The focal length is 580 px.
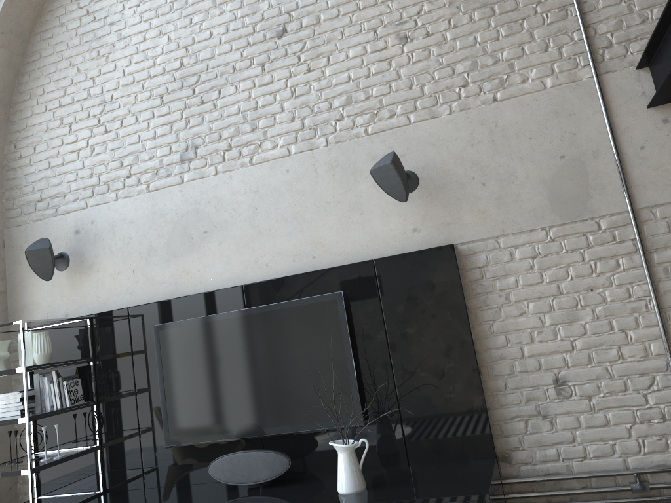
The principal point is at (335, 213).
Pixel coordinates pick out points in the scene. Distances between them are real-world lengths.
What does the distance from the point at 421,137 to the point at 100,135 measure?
2423mm

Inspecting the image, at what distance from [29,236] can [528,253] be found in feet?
11.8

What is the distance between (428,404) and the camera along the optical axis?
128 inches

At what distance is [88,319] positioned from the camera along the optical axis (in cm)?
402

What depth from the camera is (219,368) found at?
3.60m

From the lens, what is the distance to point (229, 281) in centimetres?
384

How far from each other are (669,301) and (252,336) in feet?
7.66

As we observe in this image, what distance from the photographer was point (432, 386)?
10.7ft

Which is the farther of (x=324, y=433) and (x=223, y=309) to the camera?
(x=223, y=309)

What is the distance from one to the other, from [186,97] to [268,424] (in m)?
2.30

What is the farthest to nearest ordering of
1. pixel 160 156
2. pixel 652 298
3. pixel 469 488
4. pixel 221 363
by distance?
pixel 160 156, pixel 221 363, pixel 652 298, pixel 469 488

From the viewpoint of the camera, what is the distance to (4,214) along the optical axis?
4.53 m

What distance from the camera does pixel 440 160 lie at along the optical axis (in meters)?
3.50

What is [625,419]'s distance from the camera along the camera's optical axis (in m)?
3.02

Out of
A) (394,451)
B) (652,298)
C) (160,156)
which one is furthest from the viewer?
(160,156)

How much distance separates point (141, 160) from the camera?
4.19 m

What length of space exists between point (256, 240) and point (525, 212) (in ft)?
5.55

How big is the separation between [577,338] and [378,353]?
109 cm

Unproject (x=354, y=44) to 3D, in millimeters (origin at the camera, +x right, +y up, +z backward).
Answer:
(126, 1107, -3782)

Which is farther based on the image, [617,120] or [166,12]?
[166,12]

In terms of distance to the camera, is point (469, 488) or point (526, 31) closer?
point (469, 488)

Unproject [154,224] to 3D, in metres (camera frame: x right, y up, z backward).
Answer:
(-1.27, -0.07, -4.08)

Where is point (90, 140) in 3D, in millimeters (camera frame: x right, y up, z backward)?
(-1845, 552, -4360)
